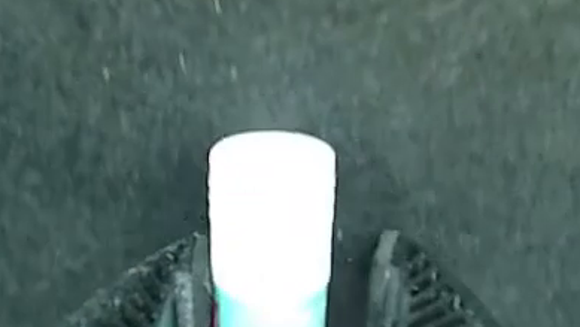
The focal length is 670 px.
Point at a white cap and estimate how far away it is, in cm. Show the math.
Position in the image: (273, 196)
Edge pixels: (209, 219), (333, 219)
Size in the image = 333 - 209 = 124 px
True size ≈ 2.1 cm
Distance from the camera = focal length × true size / size in the image = 670 × 2.1 / 124 = 11.3 cm
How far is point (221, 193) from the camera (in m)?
0.11
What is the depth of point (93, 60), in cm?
11.6
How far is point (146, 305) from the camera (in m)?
0.11
